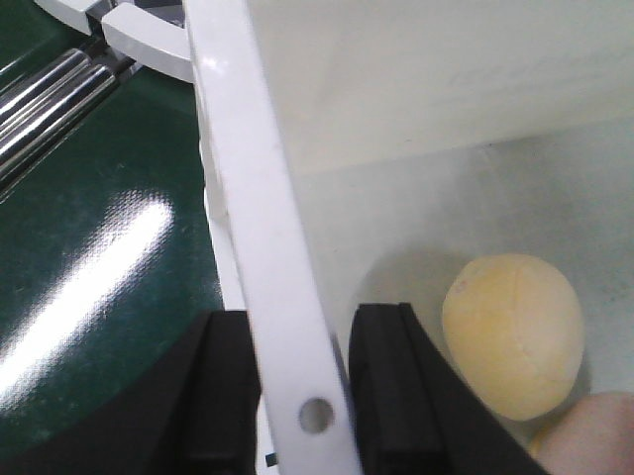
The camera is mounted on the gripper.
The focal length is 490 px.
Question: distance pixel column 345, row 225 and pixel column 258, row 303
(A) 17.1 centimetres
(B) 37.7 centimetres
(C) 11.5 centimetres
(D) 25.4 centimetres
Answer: (D)

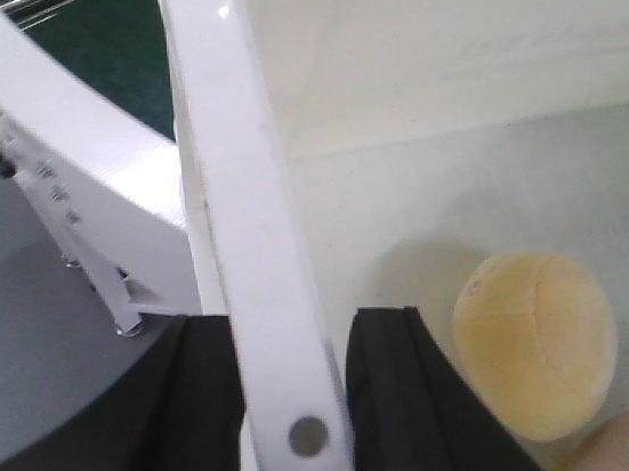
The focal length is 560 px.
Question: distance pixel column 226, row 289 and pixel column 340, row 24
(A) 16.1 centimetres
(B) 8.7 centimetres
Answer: (A)

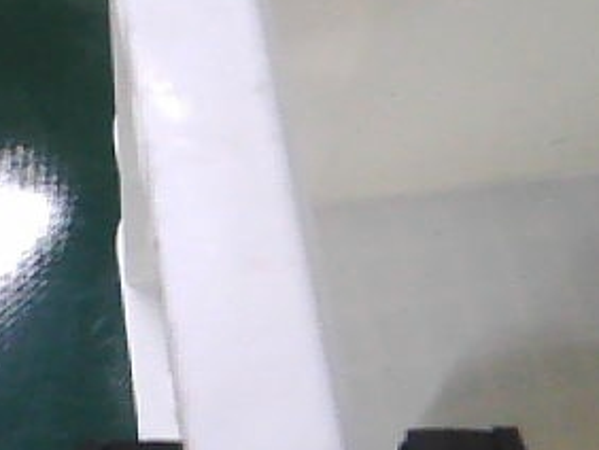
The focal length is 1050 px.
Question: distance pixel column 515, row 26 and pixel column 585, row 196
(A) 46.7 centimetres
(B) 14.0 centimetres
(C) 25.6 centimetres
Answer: (B)

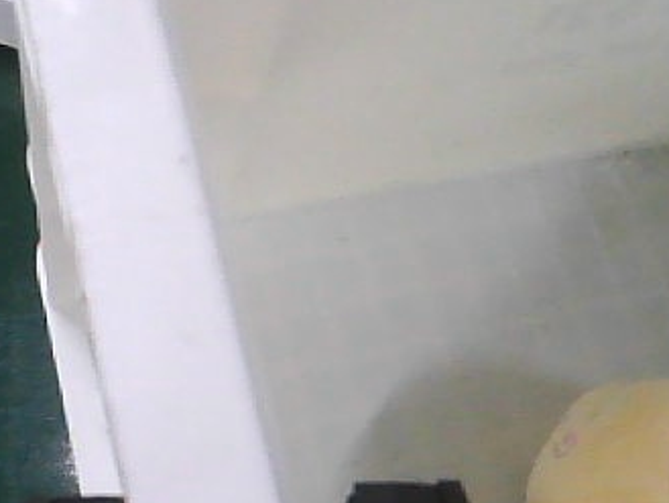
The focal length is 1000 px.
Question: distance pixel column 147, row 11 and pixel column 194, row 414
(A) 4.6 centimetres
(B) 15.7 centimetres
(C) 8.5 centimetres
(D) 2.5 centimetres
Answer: (A)

